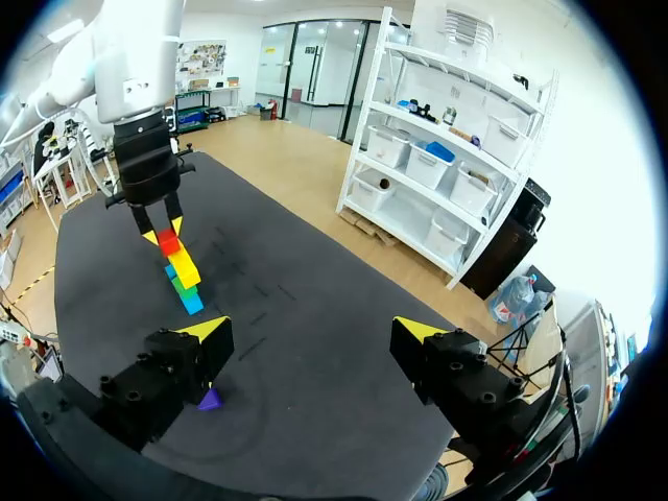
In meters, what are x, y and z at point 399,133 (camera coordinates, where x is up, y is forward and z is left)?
(0.805, 1.390, -0.573)

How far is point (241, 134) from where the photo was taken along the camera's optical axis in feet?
9.699

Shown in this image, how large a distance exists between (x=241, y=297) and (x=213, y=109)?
408.5cm

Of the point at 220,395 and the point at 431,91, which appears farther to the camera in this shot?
the point at 431,91

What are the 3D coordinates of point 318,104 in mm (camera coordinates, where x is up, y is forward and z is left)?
(2400, 3280, 26)

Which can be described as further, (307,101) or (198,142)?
(307,101)

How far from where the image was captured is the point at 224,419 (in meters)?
0.216

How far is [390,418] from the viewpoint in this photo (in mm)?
253

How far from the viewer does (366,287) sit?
438mm

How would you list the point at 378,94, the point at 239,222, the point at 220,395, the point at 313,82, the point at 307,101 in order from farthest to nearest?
the point at 307,101
the point at 313,82
the point at 378,94
the point at 239,222
the point at 220,395

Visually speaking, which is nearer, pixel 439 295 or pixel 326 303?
pixel 326 303

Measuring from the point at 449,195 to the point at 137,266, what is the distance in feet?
5.207

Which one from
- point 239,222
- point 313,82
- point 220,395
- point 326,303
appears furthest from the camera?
point 313,82

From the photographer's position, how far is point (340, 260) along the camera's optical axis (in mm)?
482

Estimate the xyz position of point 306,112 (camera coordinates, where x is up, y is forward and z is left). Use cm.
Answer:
(236.2, 346.3, 25.1)

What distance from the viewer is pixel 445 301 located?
1.349 meters

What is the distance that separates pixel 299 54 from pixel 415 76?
110.46 inches

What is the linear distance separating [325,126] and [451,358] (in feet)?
13.083

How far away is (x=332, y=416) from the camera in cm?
25.0

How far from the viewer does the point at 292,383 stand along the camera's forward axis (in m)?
0.281

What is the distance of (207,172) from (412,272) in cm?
142.9

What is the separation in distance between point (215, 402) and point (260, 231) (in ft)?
1.242

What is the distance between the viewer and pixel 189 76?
237.1 centimetres
